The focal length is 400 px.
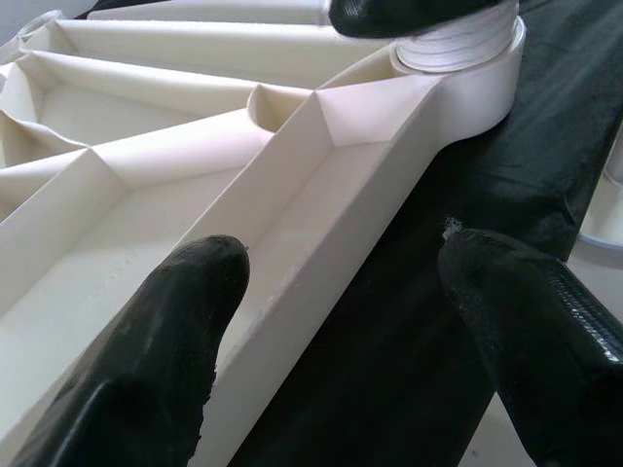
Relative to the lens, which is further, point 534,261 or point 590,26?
point 590,26

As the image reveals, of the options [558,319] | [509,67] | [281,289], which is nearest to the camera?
[558,319]

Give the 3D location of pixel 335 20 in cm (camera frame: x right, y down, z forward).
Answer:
(0.7, -7.5, 13.9)

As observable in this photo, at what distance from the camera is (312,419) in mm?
131

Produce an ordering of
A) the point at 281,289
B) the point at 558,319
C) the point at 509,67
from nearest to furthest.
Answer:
1. the point at 558,319
2. the point at 281,289
3. the point at 509,67

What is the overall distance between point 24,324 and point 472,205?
21.4 centimetres

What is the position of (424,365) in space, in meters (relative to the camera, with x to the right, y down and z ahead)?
(0.037, 0.045, 0.131)

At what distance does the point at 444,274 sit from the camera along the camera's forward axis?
0.100 m

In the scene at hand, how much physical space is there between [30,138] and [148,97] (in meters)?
0.096

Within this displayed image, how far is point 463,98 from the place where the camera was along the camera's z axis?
169mm

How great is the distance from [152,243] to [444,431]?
149 mm

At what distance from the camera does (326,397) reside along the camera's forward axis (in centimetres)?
13.4

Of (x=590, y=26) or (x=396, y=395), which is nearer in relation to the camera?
(x=396, y=395)

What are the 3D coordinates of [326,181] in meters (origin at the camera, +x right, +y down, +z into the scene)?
(0.006, -0.023, 0.179)

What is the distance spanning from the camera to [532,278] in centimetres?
6.8

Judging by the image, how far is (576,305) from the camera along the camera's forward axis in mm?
62

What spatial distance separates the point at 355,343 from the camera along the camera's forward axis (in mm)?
143

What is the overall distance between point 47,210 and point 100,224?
2.6 centimetres

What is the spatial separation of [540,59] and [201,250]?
0.695ft

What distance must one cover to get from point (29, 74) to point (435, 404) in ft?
1.287

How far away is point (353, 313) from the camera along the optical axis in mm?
150

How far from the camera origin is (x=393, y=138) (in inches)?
5.97

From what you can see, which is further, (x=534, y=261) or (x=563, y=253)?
(x=563, y=253)
